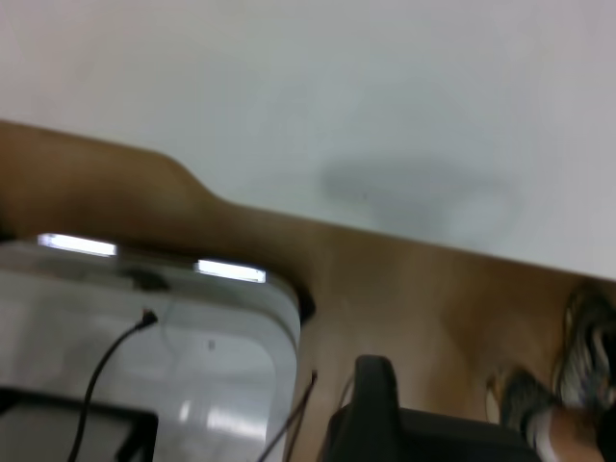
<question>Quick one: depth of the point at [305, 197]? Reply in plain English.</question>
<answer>The camera's distance to the point at [305, 197] comes out to 42.3 centimeters.</answer>
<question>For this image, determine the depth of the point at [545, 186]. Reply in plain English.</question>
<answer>Measured from the camera, the point at [545, 186] is 42.0 centimeters away.</answer>
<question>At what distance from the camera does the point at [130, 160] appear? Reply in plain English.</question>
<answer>The point at [130, 160] appears at a camera distance of 48.3 centimeters.</answer>
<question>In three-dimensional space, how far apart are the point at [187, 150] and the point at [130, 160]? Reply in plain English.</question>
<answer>Measured in 3D, the distance from the point at [187, 150] to the point at [130, 160] is 8.7 centimeters.</answer>
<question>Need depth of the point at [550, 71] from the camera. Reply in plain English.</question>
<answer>The camera is separated from the point at [550, 71] by 40.9 centimeters.</answer>
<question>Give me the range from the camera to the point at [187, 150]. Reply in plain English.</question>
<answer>The depth of the point at [187, 150] is 41.9 centimeters.</answer>
